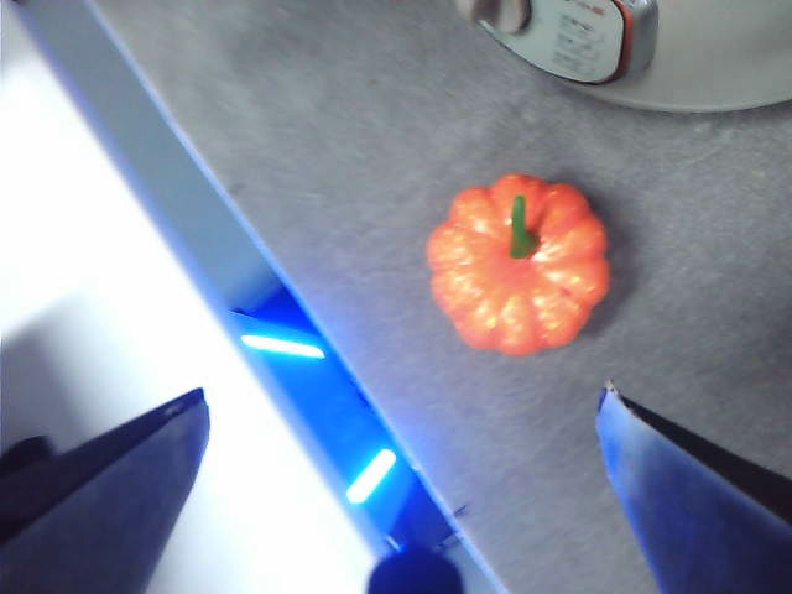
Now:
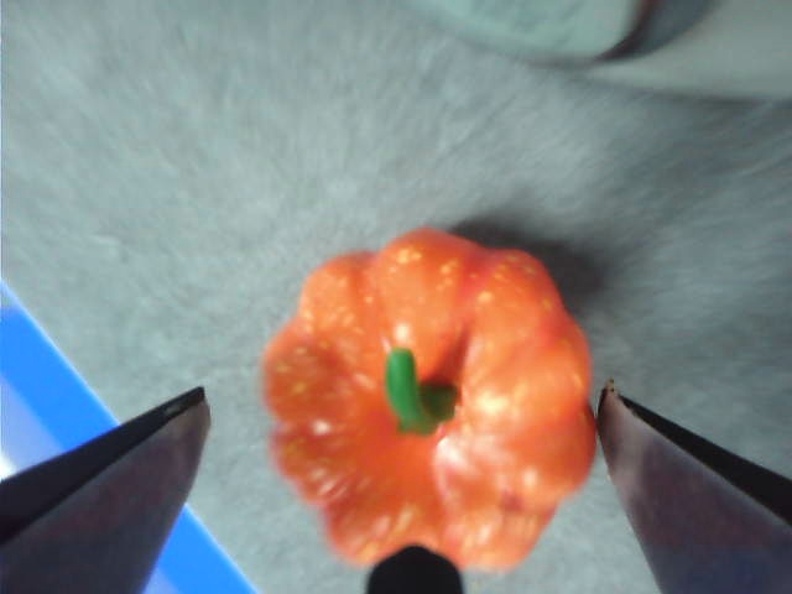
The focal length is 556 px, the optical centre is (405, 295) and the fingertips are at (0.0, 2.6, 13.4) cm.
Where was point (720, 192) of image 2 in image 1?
[674, 172]
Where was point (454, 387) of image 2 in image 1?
[536, 236]
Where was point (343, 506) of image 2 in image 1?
[472, 295]
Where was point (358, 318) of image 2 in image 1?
[483, 208]
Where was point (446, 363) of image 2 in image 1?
[533, 223]
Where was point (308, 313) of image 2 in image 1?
[457, 210]
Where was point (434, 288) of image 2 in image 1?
[527, 190]
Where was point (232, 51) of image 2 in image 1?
[403, 91]
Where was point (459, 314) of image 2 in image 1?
[539, 203]
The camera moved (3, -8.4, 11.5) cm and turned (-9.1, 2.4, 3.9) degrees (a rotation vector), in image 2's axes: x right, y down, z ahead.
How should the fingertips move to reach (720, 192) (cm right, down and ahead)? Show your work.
Same point in image 1: (674, 172)
Lens distortion: small
With the camera's turn undone = (674, 172) rotated by (9.1, -2.4, -3.9) degrees = (647, 60)
Parallax in y = 60 − 192 = -132 px
Pixels from centre = 60 − 295 = -235 px
Depth = (focal length × move down − pixels from centre × move ahead) ÷ parallax = (556 × (-8.4) − (-235) × 11.5) ÷ (-132) = (-4670.4 − (-2702.5)) ÷ (-132) = -1967.9 ÷ (-132) = 14.9 cm
Right of the camera = (x − centre x) × depth ÷ focal length = (720 − 405) × 14.9 ÷ 556 = 8.4 cm
Down from the camera = (y − centre y) × depth ÷ focal length = (192 − 295) × 14.9 ÷ 556 = -2.8 cm
From the fingertips = (right, down, depth) − fingertips = (8.4, -2.8, 14.9) − (0.0, 2.6, 13.4) = (8.4, -5.4, 1.5) cm
Between the fingers? no
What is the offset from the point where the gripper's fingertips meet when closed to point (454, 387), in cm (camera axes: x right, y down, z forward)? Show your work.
Same point in image 1: (536, 236)
Lens distortion: small
With the camera's turn undone = (536, 236) rotated by (9.1, -2.4, -3.9) degrees = (508, 137)
Parallax in y = 137 − 387 = -250 px
Pixels from centre = 137 − 295 = -158 px
Depth = (focal length × move down − pixels from centre × move ahead) ÷ parallax = (556 × (-8.4) − (-158) × 11.5) ÷ (-250) = (-4670.4 − (-1817)) ÷ (-250) = -2853.4 ÷ (-250) = 11.4 cm
Right of the camera = (x − centre x) × depth ÷ focal length = (454 − 405) × 11.4 ÷ 556 = 1.0 cm
Down from the camera = (y − centre y) × depth ÷ focal length = (387 − 295) × 11.4 ÷ 556 = 1.9 cm
From the fingertips = (right, down, depth) − fingertips = (1.0, 1.9, 11.4) − (0.0, 2.6, 13.4) = (1.0, -0.7, -2.0) cm
Between the fingers? maybe
